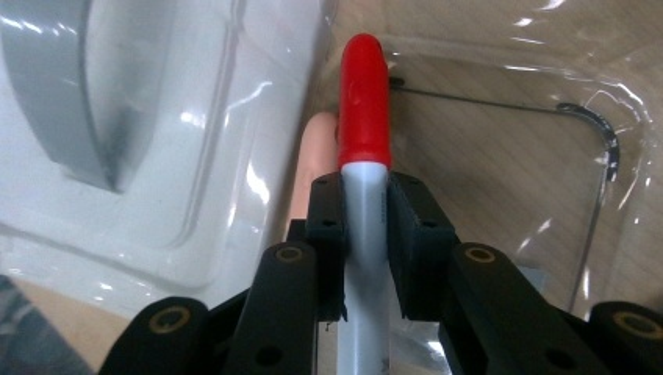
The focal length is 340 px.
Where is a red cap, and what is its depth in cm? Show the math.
Location: (365, 78)
Endpoints: (340, 102), (387, 100)
Size in the image = sqrt((387 - 340)**2 + (102 - 100)**2) = 47 px
True size ~ 1.4 cm
Depth = focal length * true size / size in the image = 340 * 1.4 / 47 = 10.1 cm
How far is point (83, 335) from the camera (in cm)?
17.3
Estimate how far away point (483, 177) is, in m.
0.133
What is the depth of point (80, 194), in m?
0.159
